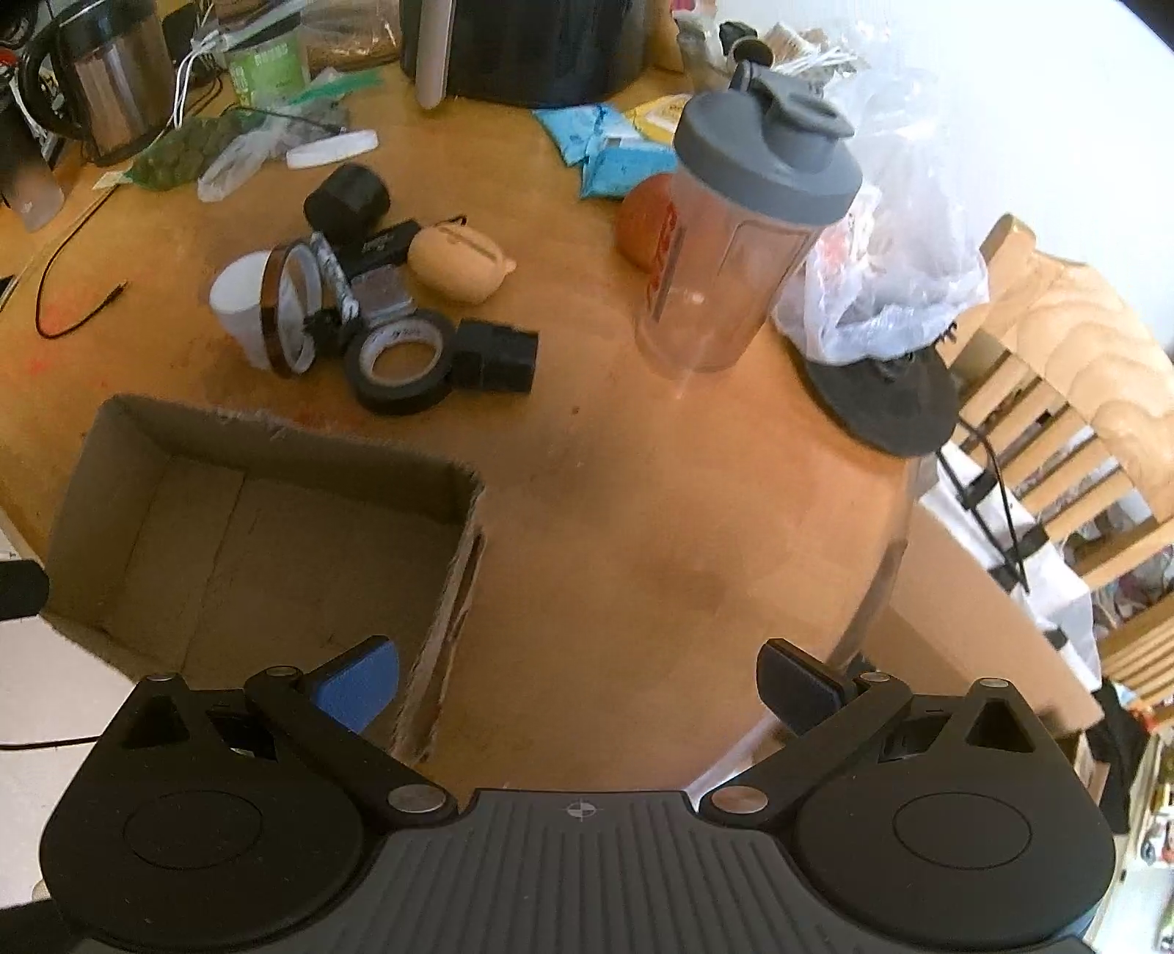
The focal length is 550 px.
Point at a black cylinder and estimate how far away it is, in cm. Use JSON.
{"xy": [347, 197], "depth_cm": 32.1}
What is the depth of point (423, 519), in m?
0.291
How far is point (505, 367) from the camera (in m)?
0.303
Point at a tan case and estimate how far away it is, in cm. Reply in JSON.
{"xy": [459, 261], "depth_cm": 31.9}
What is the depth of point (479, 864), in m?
0.046
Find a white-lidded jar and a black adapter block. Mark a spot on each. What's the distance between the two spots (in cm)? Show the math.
White-lidded jar: pixel (239, 298), depth ≈ 26.8 cm
Black adapter block: pixel (496, 357), depth ≈ 30.0 cm
Difference in the image plane ≈ 16.3 cm
Depth difference = 30.0 - 26.8 = 3.2 cm
Distance = sqrt(difference in the image plane^2 + depth difference^2) = sqrt(16.3^2 + 3.2^2) = 16.6 cm
